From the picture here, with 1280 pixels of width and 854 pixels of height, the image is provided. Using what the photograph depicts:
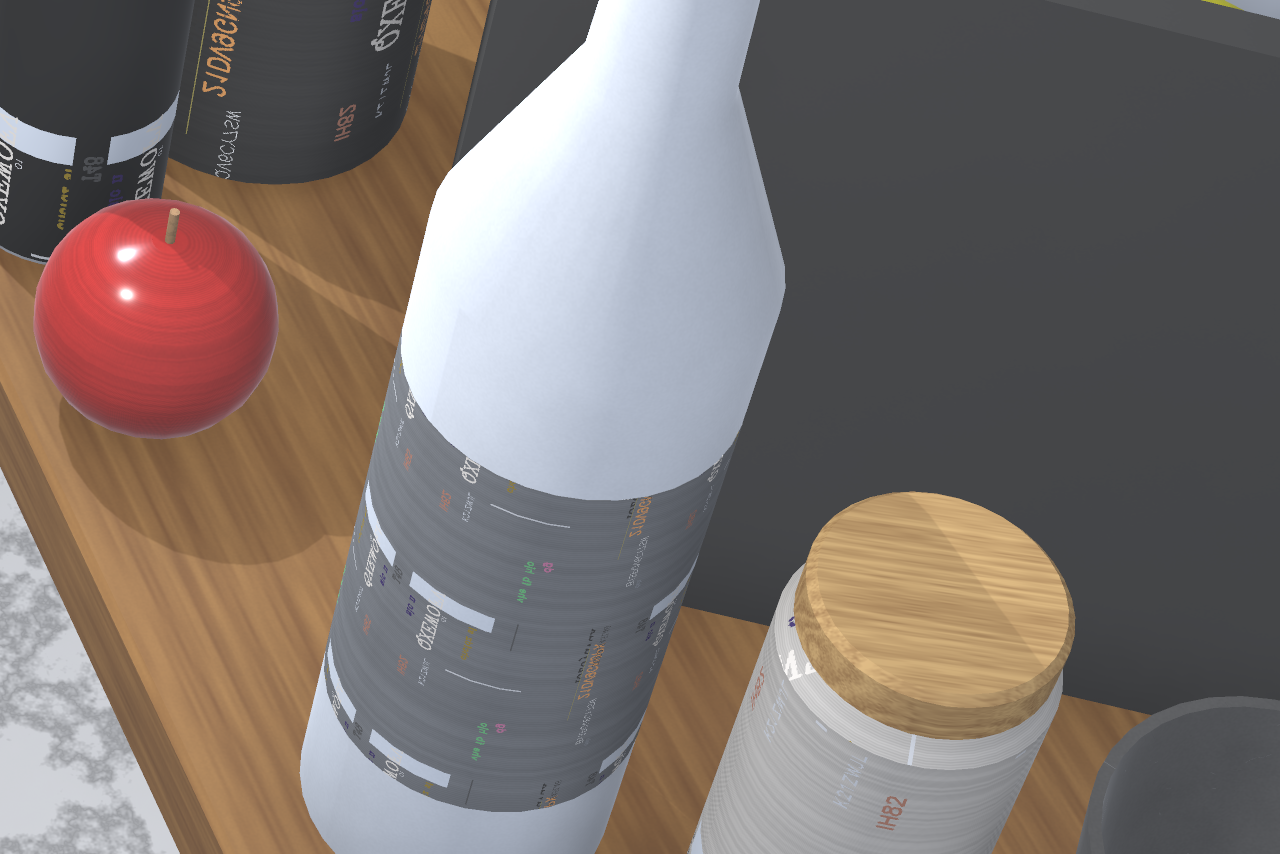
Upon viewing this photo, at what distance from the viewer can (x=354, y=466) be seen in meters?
1.036

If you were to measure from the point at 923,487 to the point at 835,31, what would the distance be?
14.6 cm

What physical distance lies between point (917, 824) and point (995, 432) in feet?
0.457

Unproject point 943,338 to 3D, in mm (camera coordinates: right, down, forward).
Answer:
(71, -21, 948)

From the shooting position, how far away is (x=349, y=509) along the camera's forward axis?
1026 millimetres

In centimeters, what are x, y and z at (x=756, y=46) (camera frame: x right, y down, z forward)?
(2.6, -8.4, 89.1)

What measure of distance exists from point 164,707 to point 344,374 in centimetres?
12.3

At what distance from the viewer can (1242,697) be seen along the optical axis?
2.978ft

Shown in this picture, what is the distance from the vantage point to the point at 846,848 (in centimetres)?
86.9

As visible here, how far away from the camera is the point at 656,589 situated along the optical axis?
0.878 metres

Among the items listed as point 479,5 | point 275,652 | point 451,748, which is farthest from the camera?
point 479,5

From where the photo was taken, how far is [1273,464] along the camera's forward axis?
37.99 inches

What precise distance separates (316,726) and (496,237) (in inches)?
7.01

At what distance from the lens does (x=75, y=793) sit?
2069 millimetres

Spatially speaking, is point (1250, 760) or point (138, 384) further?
point (138, 384)

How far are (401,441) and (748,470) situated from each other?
0.149 meters

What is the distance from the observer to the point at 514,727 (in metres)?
0.898

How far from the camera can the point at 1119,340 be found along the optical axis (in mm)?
942

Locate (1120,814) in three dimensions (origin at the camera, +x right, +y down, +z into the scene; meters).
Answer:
(0.109, 0.088, 0.910)

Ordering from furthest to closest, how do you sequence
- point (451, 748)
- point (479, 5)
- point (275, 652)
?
1. point (479, 5)
2. point (275, 652)
3. point (451, 748)

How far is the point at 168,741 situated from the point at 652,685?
126 millimetres

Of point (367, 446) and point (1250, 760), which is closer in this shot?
point (1250, 760)

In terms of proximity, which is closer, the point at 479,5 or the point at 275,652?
the point at 275,652
